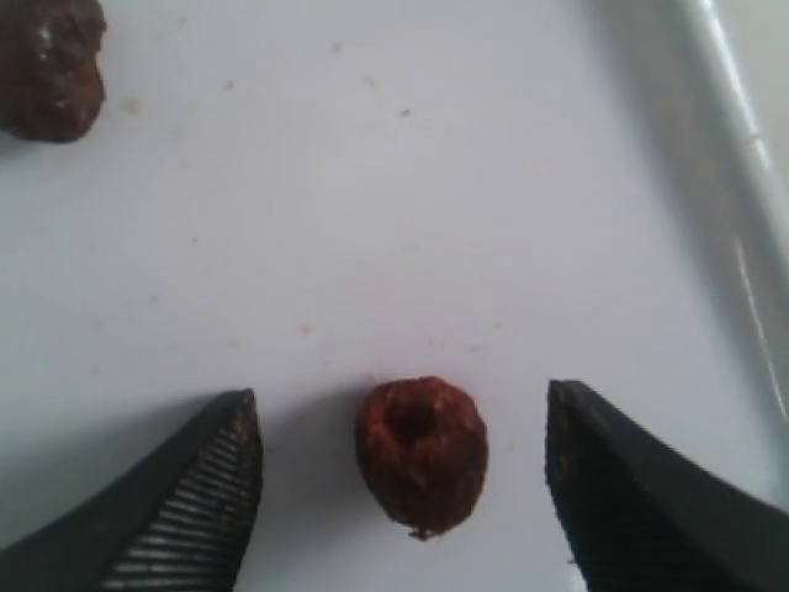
<question>I'm wondering how far the wrinkled reddish-brown date at (x=421, y=428) is from the white tray at (x=318, y=200).
A. 75 mm
B. 123 mm
C. 200 mm
D. 46 mm</question>
<answer>D.</answer>
<question>Across, is the wrinkled reddish-brown date at (x=421, y=428) bigger than 40 mm?
A. No
B. Yes</question>
<answer>A.</answer>
